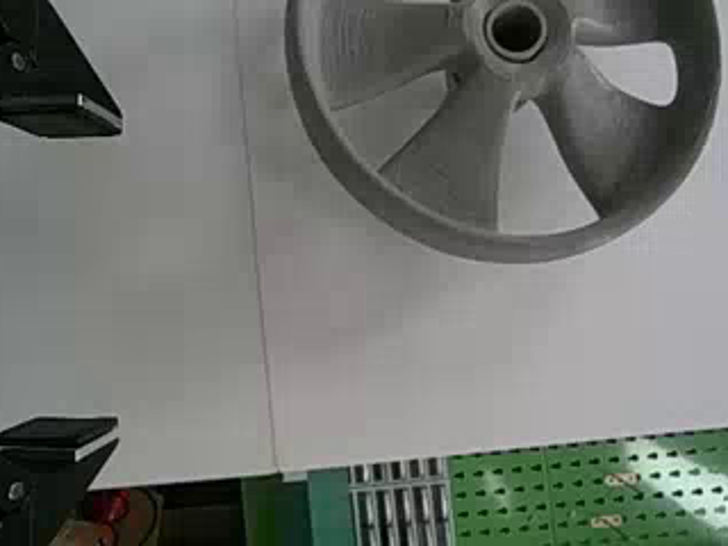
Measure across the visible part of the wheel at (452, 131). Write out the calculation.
Physical size ≈ 26.1 cm
Edge pixels: (308, 131), (708, 131)
Apparent size = 708 - 308 = 400 px
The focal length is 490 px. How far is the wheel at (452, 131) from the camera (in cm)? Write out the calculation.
Distance = focal length × physical size / apparent size = 490 × 26.1 / 400 = 32.0 cm
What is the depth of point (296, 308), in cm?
41.2
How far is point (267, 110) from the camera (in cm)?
42.1
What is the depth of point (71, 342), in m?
0.41
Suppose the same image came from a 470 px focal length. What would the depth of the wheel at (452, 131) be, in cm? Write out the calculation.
Distance = focal length × physical size / apparent size = 470 × 26.1 / 400 = 30.7 cm
